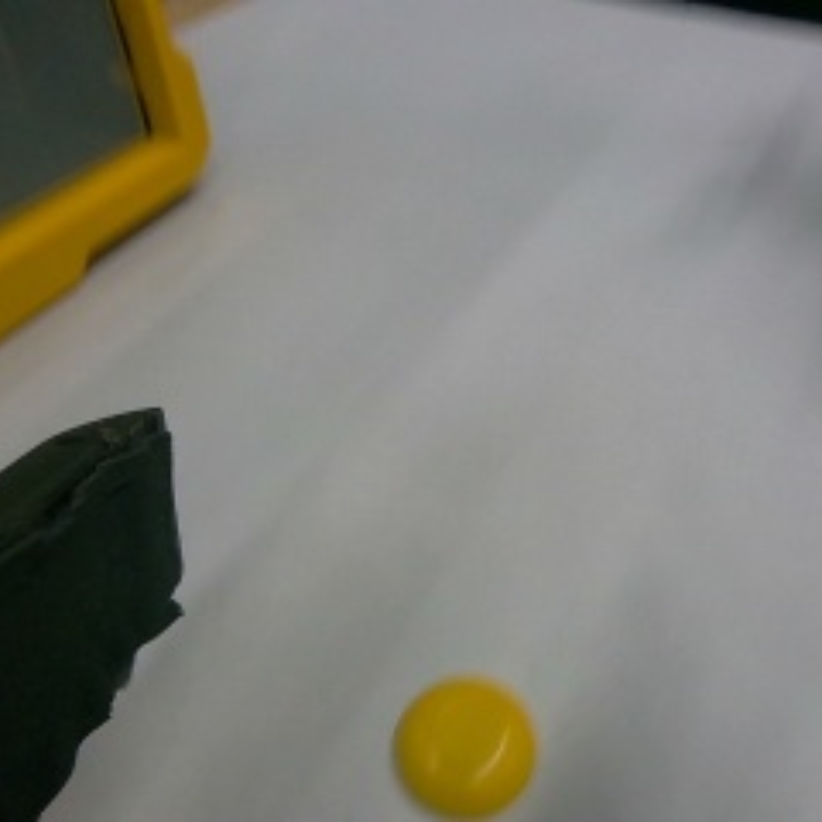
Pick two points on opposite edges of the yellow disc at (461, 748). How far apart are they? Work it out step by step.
Actual span ~ 3.0 cm
Edges: (395, 748), (539, 748)
Apparent span = 539 - 395 = 144 px
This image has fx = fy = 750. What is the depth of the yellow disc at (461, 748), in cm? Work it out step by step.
Distance = focal length * actual span / apparent span = 750 * 3.0 / 144 = 15.6 cm
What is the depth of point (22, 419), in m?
0.21
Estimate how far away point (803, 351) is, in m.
0.24
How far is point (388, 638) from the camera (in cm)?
17.2
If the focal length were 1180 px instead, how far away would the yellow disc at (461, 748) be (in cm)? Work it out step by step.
Distance = focal length * actual span / apparent span = 1180 * 3.0 / 144 = 24.6 cm
